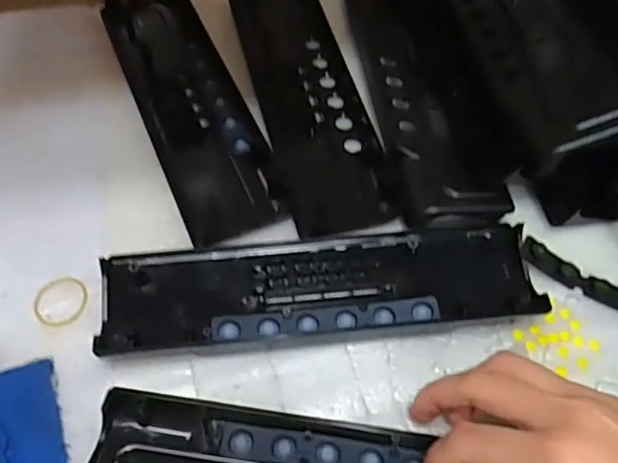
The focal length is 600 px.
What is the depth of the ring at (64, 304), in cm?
34.2
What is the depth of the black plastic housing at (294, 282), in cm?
34.6
